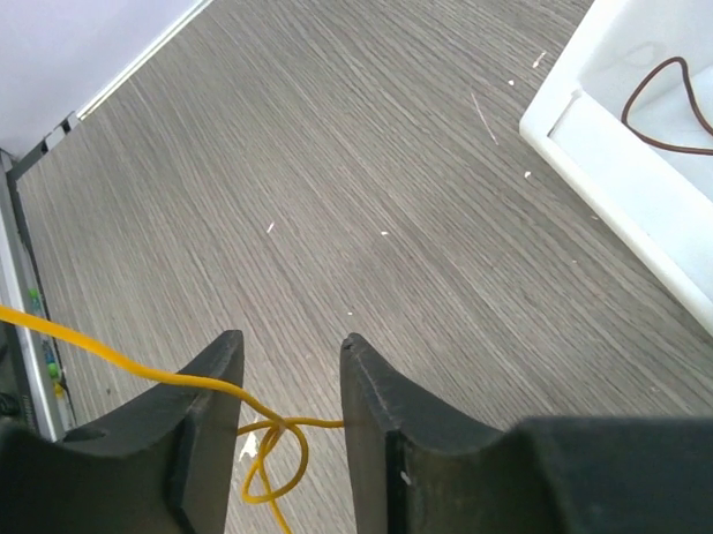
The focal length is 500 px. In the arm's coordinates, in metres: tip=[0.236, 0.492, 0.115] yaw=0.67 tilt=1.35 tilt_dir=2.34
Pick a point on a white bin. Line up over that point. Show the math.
White bin: pixel (697, 210)
Going straight down, the gripper lands at: (378, 406)
Offset right in the picture ≈ 0.125 m
Offset up in the picture ≈ 0.044 m
Picture right, in the arm's axes = (cos(yaw), sin(yaw)) = (cos(0.67), sin(0.67)) = (0.784, 0.621)
Picture up, in the arm's axes = (-sin(yaw), cos(yaw)) = (-0.621, 0.784)
Move = offset right · picture right + offset up · picture up = 0.125 · (0.784, 0.621) + 0.044 · (-0.621, 0.784) = (0.071, 0.112) m
New position = tip + move = (0.236, 0.492) + (0.071, 0.112) = (0.307, 0.604) m
Length of the move = √(0.071² + 0.112²) = 0.133 m
Lined up to begin with (within 0.02 m)? 0.133 ≥ 0.02, so no
